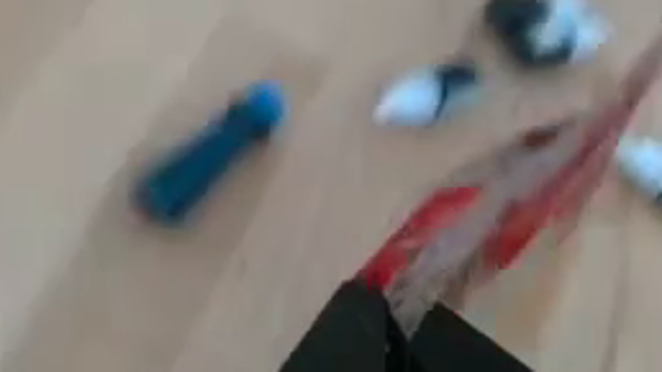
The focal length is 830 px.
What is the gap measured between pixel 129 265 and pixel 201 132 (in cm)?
5.6

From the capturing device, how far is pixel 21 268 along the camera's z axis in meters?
0.27

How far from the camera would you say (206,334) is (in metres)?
0.27

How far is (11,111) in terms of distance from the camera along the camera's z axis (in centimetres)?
29.2

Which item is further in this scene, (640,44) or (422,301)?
(640,44)

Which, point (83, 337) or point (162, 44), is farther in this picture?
point (162, 44)

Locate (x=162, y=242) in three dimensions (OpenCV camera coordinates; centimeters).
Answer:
(-5.8, 1.9, 28.5)

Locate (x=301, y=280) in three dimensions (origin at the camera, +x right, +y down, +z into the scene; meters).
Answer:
(-0.011, 0.033, 0.294)

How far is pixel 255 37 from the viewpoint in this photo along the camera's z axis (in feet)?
1.12

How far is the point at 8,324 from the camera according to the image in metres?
0.26

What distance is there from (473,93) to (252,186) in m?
0.11

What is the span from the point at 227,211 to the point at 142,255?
3.5 centimetres

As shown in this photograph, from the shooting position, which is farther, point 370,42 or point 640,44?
point 640,44

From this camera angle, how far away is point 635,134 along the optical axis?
377mm

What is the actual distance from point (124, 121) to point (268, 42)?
0.07 metres

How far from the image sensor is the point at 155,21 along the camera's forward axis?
0.33m

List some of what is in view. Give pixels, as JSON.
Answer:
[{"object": "packet", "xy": [534, 170]}]

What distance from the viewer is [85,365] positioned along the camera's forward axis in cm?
25.8
